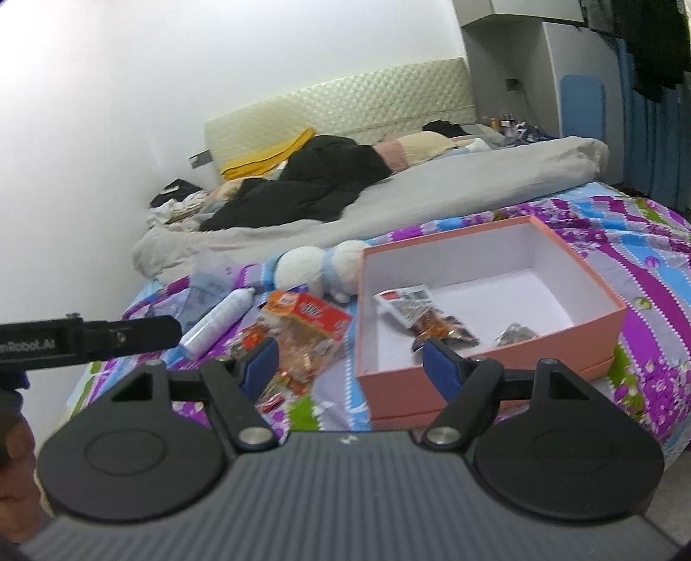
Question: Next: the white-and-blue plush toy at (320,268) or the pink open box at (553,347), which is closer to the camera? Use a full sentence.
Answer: Comparing the white-and-blue plush toy at (320,268) and the pink open box at (553,347), the smaller distance from the camera belongs to the pink open box.

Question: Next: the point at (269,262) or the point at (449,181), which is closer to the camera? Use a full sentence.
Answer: Comparing the point at (269,262) and the point at (449,181), the smaller distance from the camera belongs to the point at (269,262).

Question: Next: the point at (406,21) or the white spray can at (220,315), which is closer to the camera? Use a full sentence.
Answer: Comparing the point at (406,21) and the white spray can at (220,315), the smaller distance from the camera belongs to the white spray can at (220,315).

